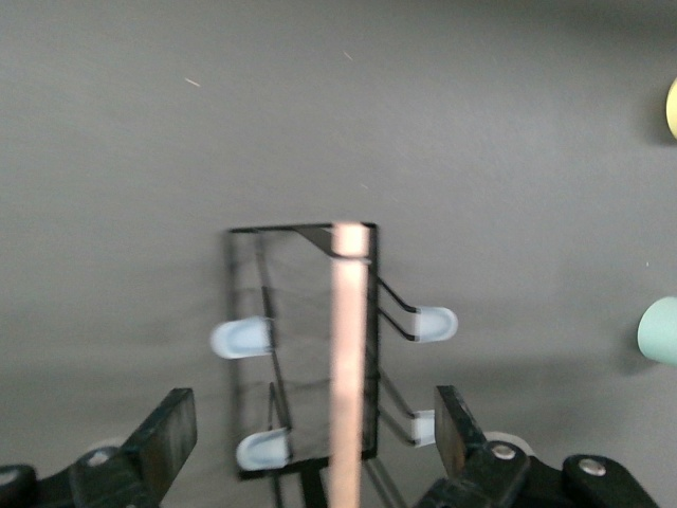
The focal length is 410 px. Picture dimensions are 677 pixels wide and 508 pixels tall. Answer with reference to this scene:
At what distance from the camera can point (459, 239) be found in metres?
0.399

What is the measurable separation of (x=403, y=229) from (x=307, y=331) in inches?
5.13

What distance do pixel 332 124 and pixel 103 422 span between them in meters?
0.322

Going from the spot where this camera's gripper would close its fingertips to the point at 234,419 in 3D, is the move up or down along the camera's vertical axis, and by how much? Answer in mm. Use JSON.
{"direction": "down", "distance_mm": 84}

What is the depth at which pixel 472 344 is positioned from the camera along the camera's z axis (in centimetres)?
41.6

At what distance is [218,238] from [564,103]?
1.184 feet

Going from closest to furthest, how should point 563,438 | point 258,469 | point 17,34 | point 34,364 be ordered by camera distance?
point 17,34 → point 34,364 → point 258,469 → point 563,438

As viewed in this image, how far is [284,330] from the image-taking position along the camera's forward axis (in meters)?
0.371

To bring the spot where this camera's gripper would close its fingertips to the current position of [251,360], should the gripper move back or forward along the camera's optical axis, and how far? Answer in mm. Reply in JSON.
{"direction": "forward", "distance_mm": 203}

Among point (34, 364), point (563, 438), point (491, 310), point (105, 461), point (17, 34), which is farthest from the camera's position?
point (563, 438)

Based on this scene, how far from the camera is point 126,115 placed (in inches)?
12.66

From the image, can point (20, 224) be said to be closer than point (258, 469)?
Yes

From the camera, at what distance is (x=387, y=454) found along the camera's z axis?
1.343 ft

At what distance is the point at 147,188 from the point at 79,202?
2.04 inches

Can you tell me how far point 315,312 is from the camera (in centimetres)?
37.5

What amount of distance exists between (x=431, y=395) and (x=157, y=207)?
12.22 inches

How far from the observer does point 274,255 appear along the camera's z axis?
361 millimetres

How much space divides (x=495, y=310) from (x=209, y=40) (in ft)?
1.182

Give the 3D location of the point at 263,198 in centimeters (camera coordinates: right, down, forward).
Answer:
(-6.7, -5.2, 35.3)

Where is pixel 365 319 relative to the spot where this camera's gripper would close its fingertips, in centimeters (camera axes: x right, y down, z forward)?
(3.3, -0.5, 22.2)

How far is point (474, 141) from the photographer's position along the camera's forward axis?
0.391 metres

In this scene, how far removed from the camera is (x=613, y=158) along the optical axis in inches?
16.83

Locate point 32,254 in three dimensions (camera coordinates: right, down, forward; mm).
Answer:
(-242, -3, 318)

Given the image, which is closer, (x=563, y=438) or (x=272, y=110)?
(x=272, y=110)

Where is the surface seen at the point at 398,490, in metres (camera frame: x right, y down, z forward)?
(0.058, 0.237, 0.417)

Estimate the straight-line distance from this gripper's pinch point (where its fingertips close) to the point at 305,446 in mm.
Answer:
253

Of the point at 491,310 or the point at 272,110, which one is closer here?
the point at 272,110
